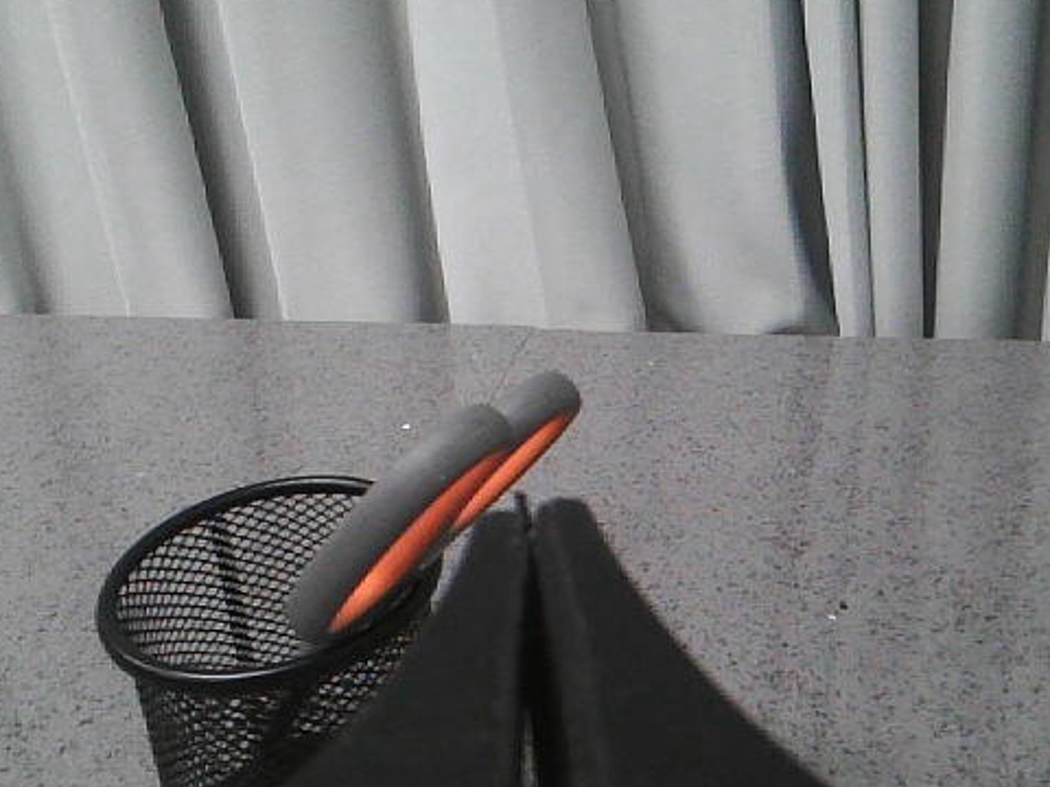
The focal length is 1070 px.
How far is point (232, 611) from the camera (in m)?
0.327
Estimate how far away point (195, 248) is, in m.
0.716
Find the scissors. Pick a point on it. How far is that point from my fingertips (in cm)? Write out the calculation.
Where the fingertips would meet: pixel (541, 587), depth ≈ 11.7 cm
Scissors: pixel (462, 466), depth ≈ 20.0 cm
Forward = object depth - fingertip depth = 20.0 - 11.7 = 8.3 cm
Right of the fingertips ≈ -1.4 cm
Down from the fingertips ≈ 0.0 cm
Total distance = √(forward² + right² + down²) = √(8.3² + (-1.4)² + 0.0²) = 8.4 cm
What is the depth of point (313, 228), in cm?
68.3
